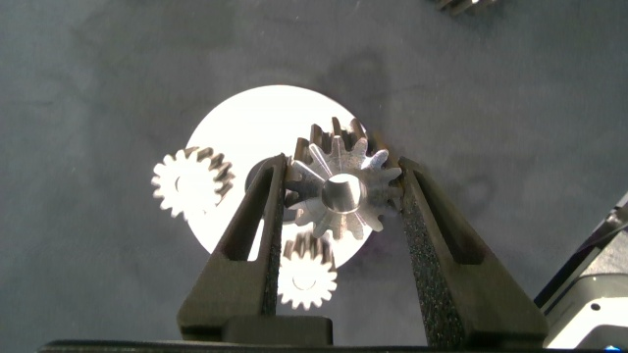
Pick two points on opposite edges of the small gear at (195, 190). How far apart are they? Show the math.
Physical span ≈ 4.0 cm
Opposite edges: (182, 150), (203, 213)
Span in the image = √((203 − 182)² + (213 − 150)²) = 66 px
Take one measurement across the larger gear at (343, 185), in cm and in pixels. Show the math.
Physical span ≈ 3.9 cm
Opposite edges: (341, 238), (346, 131)
Span in the image = √((346 − 341)² + (238 − 131)²) = 107 px
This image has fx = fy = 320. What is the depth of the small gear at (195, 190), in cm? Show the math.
Depth = focal length × physical span ÷ span in the image = 320 × 4.0 ÷ 66 = 19.4 cm
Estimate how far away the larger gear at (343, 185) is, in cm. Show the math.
Depth = focal length × physical span ÷ span in the image = 320 × 3.9 ÷ 107 = 11.7 cm
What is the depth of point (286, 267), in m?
0.201
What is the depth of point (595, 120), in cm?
21.4
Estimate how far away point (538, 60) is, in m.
0.205
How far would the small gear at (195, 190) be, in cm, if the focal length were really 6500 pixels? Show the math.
Depth = focal length × physical span ÷ span in the image = 6500 × 4.0 ÷ 66 = 393.9 cm
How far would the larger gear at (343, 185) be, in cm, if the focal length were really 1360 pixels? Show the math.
Depth = focal length × physical span ÷ span in the image = 1360 × 3.9 ÷ 107 = 49.6 cm
